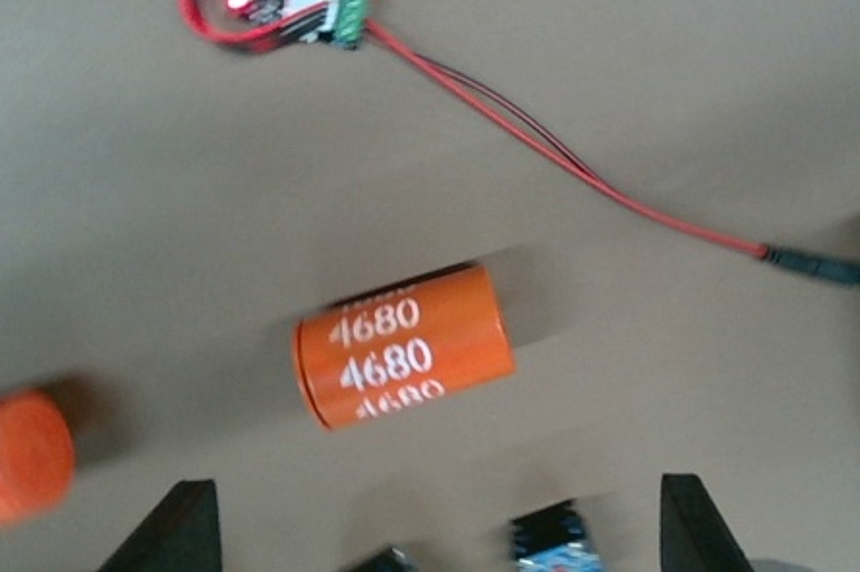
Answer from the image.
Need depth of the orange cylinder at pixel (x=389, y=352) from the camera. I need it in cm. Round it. 28 cm
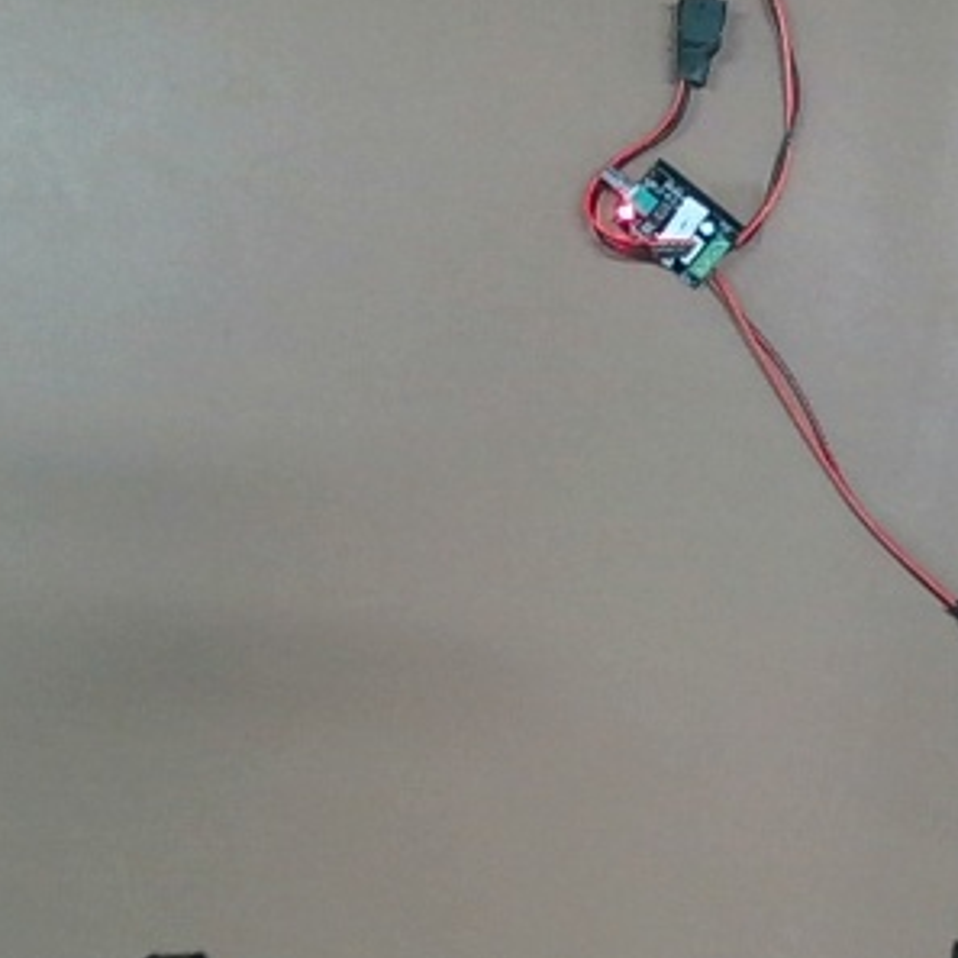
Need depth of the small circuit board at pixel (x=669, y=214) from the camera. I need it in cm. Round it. 55 cm
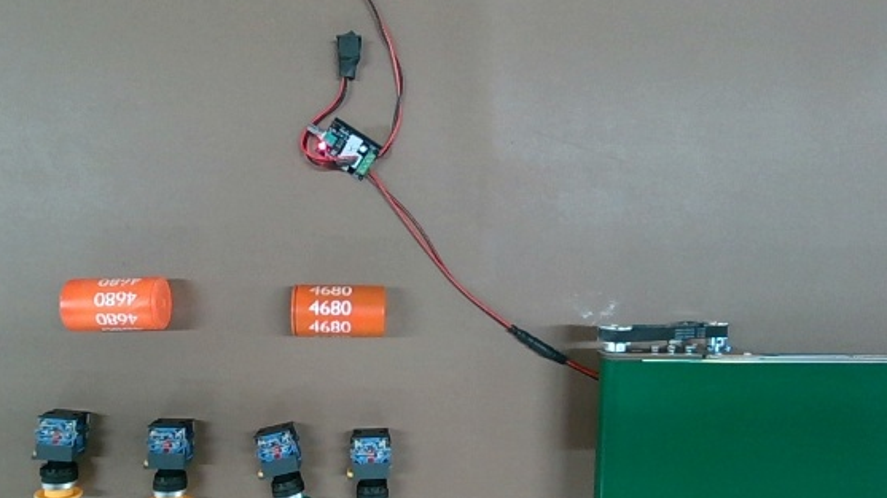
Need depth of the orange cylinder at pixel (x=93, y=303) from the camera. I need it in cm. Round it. 51 cm
